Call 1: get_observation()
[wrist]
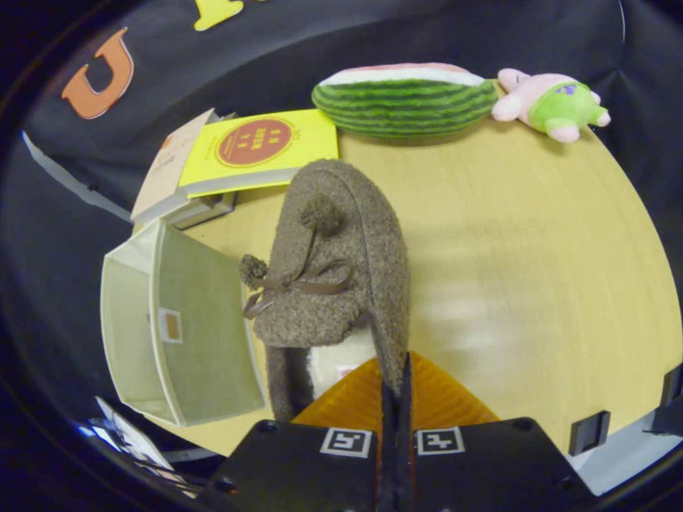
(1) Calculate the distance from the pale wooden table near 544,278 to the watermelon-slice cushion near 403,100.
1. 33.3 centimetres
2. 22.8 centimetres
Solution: 1.
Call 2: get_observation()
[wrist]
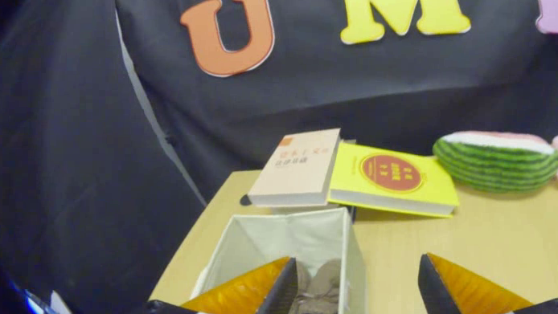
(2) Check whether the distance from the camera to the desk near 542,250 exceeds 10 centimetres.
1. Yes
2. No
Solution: 1.
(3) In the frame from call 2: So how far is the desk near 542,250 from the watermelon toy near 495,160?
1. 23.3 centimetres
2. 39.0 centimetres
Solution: 1.
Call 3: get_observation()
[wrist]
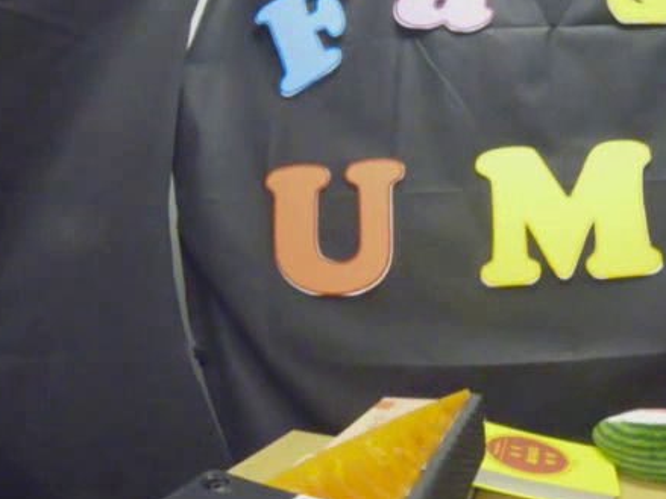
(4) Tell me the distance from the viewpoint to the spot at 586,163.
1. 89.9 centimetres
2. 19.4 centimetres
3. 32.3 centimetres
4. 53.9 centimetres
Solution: 1.
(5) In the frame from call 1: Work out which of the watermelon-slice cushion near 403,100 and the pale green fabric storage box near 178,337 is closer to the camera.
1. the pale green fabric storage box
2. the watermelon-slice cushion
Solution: 1.
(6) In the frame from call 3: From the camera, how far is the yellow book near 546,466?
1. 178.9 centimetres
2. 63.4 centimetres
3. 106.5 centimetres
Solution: 2.
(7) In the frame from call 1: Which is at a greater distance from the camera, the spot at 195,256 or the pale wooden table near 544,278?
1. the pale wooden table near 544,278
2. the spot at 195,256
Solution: 2.
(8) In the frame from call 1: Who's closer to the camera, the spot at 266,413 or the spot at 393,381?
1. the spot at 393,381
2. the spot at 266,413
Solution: 1.
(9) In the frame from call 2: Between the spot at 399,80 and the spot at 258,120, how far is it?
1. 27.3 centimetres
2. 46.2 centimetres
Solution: 2.
